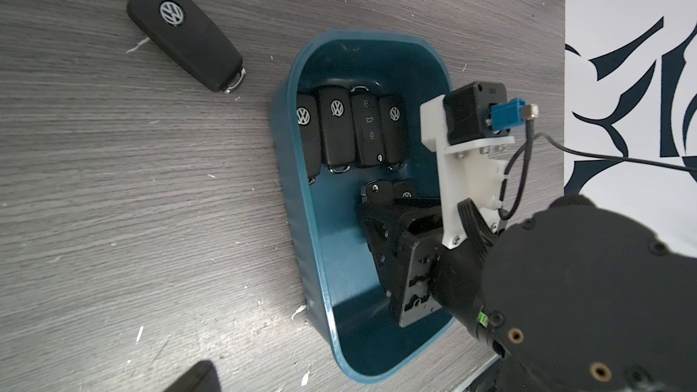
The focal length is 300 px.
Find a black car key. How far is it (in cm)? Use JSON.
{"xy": [166, 14], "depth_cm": 18.3}
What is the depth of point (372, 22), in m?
0.299
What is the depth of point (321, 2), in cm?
26.5
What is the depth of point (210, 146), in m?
0.217
